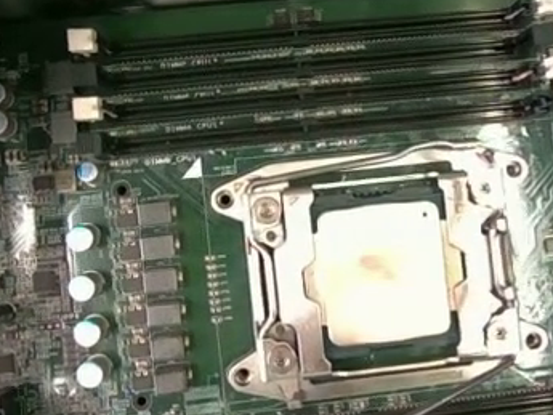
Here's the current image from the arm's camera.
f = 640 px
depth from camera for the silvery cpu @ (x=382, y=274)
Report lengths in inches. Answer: 7.6 in
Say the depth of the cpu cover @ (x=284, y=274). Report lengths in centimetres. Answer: 19.6 cm
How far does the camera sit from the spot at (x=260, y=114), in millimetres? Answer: 201 mm
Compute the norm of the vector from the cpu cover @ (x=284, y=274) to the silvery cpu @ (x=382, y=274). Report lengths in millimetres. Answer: 30 mm
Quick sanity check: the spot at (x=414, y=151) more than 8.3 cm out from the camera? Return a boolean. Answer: True
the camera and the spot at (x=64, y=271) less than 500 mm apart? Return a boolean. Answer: True
